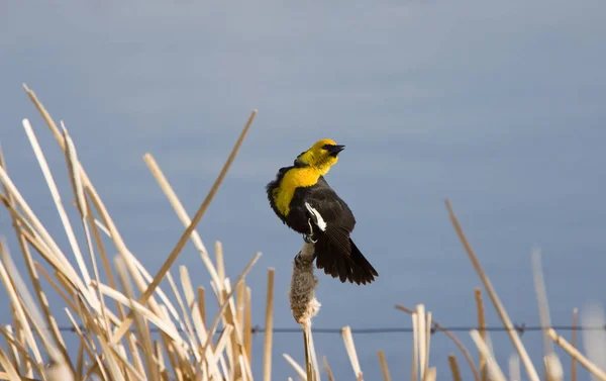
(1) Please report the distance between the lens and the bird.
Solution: I'd estimate 4.7 feet.
